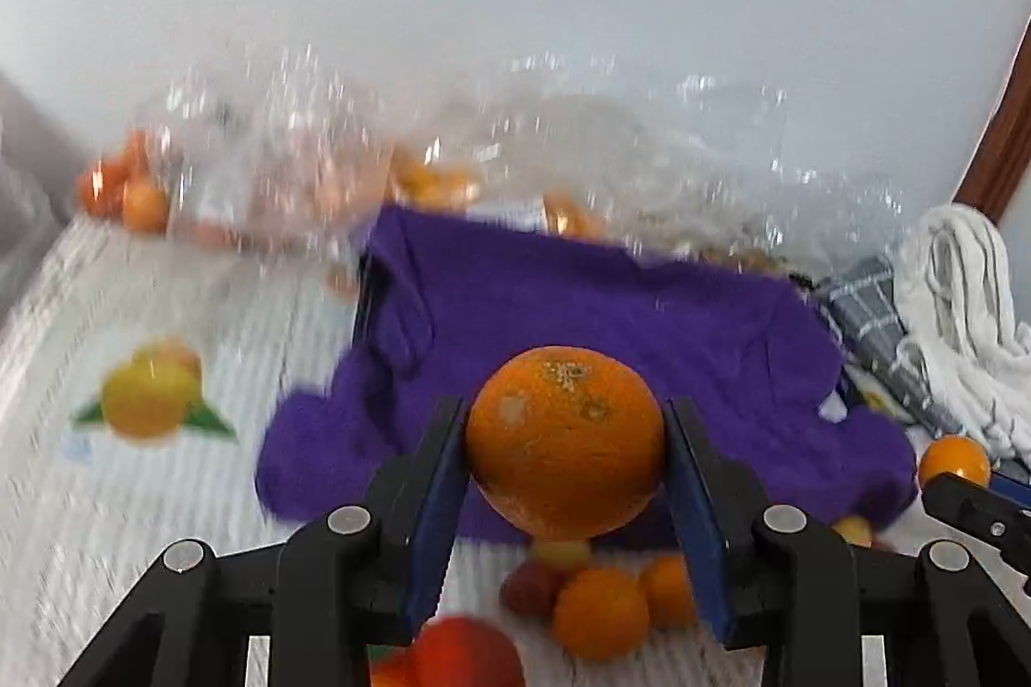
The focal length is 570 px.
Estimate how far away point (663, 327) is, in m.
0.393
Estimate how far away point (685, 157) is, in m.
0.453
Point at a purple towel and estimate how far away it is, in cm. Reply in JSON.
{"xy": [473, 295], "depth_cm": 36.1}
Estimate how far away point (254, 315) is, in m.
0.286
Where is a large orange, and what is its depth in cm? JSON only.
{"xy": [565, 440], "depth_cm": 9.9}
